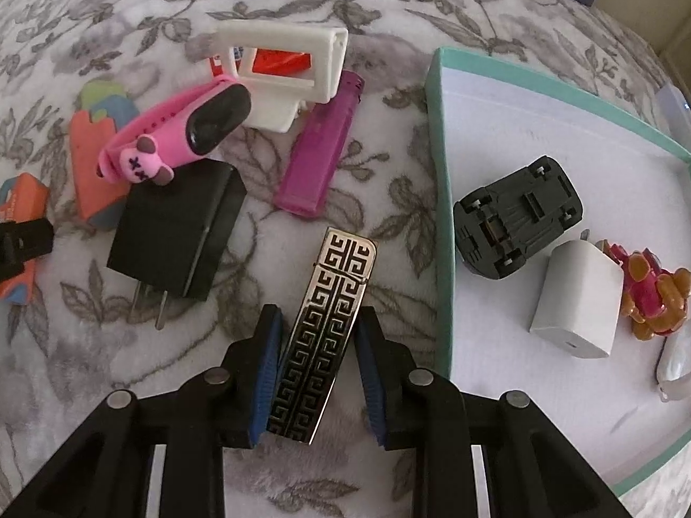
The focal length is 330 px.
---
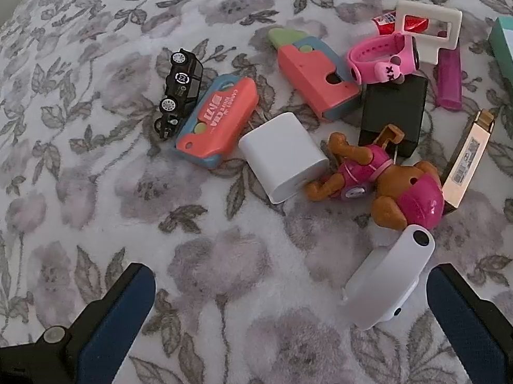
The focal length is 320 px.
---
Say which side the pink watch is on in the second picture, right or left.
Right.
